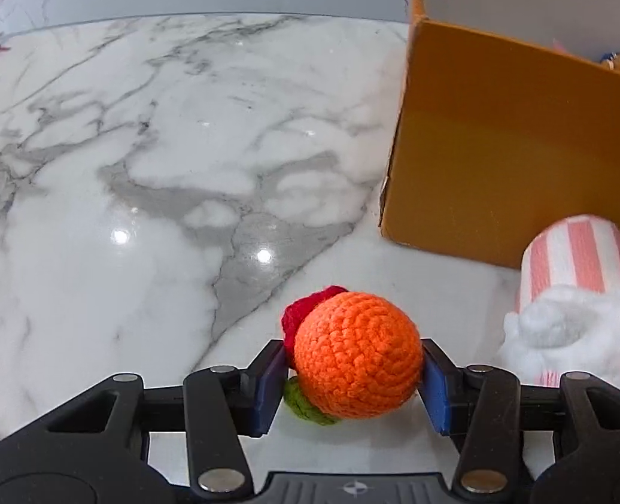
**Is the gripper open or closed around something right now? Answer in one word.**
Closed

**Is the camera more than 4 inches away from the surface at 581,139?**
yes

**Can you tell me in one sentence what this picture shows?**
A black gripper holds an orange crocheted ball with red and green parts above a marble-patterned surface, next to a brown cardboard box and a white plush item with pink stripes.

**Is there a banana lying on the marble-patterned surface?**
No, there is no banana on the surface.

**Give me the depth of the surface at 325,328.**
That's 5.0 inches.

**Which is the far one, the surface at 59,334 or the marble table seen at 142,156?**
The marble table seen at 142,156, by depth.

